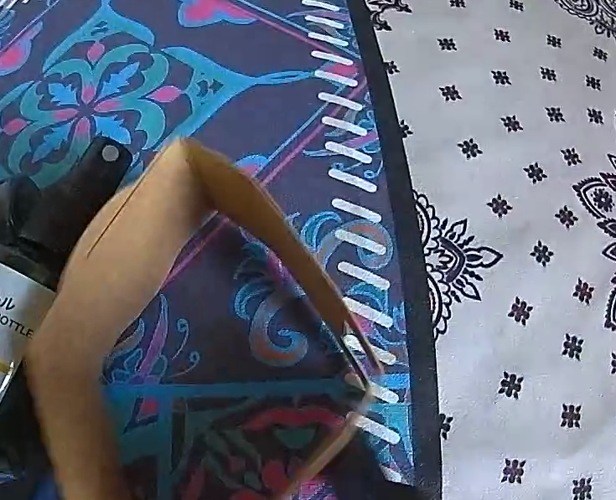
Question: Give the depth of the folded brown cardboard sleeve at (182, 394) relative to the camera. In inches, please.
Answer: 5.0

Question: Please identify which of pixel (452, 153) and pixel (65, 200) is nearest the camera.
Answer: pixel (65, 200)

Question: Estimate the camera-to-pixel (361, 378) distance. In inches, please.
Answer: 5.0

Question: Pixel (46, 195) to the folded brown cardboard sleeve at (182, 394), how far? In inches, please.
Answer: 2.5

